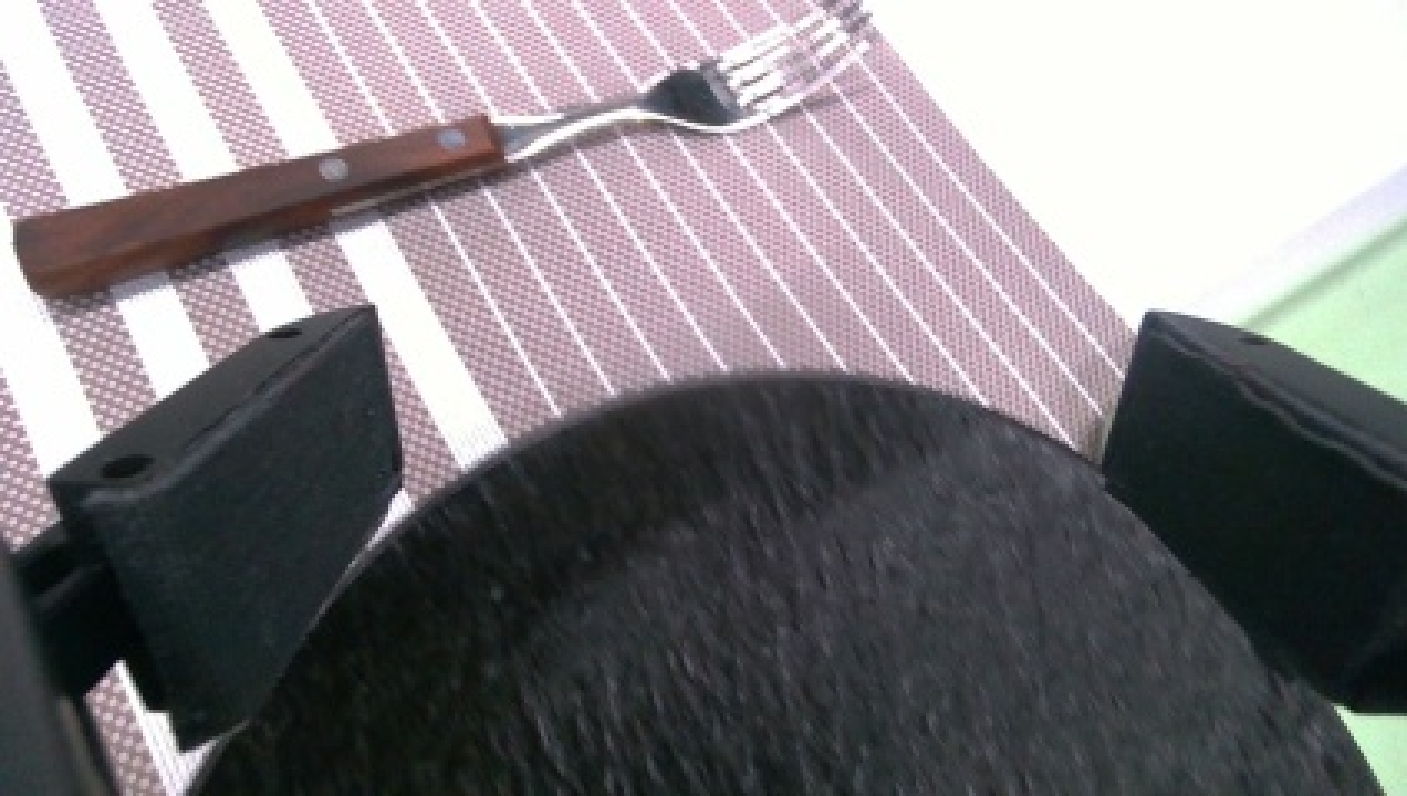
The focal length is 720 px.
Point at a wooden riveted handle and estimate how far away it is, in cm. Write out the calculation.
Location: (84, 247)
Opposite edges: (252, 170), (267, 235)
Span in pixels = √((267 - 252)² + (235 - 170)²) = 67 px
Real span ≈ 1.4 cm
Depth = focal length · real span / span in pixels = 720 · 1.4 / 67 = 15.0 cm
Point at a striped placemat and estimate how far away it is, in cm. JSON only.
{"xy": [814, 243], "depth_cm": 18.3}
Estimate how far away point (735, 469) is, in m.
0.137
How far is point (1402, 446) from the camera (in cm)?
6.0
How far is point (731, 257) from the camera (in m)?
0.177
